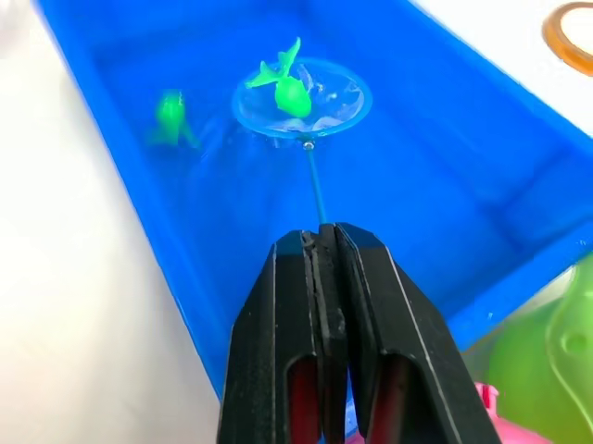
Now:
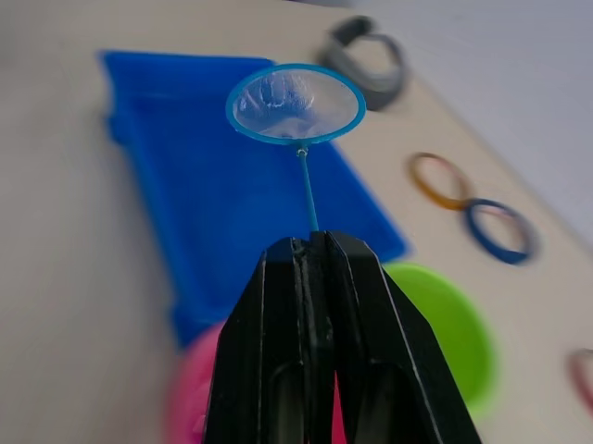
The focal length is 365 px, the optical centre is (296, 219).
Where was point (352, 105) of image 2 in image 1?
moved
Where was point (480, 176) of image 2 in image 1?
out of view
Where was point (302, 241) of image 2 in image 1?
on the gripper
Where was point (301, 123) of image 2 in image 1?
moved
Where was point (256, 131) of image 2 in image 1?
moved
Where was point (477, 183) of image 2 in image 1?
out of view
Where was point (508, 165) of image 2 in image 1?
out of view
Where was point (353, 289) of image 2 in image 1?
on the gripper
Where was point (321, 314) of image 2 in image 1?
on the gripper
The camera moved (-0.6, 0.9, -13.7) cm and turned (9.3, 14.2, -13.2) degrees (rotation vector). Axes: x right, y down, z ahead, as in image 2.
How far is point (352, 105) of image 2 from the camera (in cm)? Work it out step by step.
Same point in image 1: it moved, so can't triangulate
Depth ≈ 19.4 cm
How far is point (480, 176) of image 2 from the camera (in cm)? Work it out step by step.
Same point in image 1: out of view, so can't triangulate
Depth ≈ 53.4 cm
